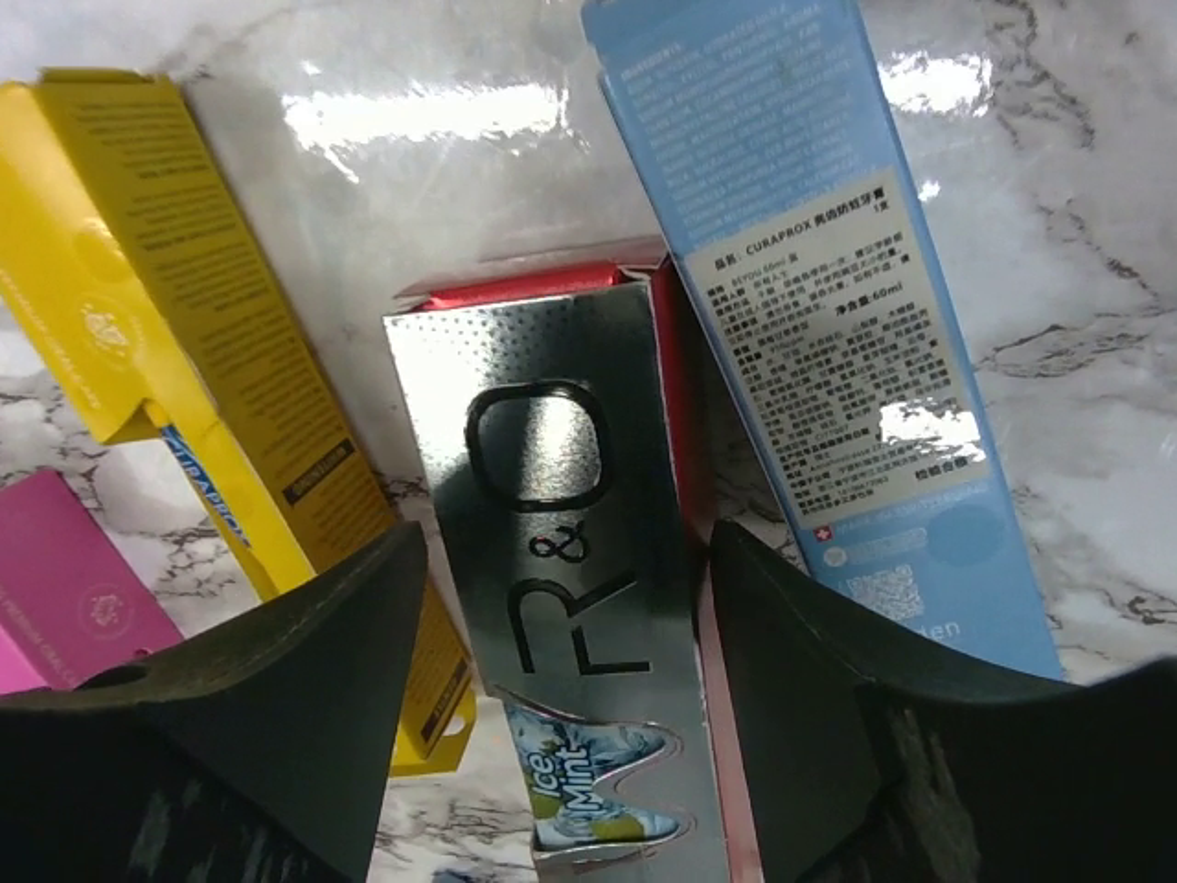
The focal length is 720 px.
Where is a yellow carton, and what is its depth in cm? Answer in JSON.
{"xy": [137, 280], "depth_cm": 13.0}
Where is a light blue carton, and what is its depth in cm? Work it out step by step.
Pixel: (749, 105)
Edges: (723, 371), (947, 299)
Size in the image = √((947 - 723)² + (371 - 299)²) = 235 px
Physical size ≈ 3.6 cm
Distance from the camera = focal length · physical size / size in the image = 720 · 3.6 / 235 = 11.0 cm
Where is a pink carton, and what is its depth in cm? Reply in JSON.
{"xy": [79, 615], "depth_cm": 19.3}
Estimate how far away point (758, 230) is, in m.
0.11
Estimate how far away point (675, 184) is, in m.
0.11
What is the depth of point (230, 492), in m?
0.15
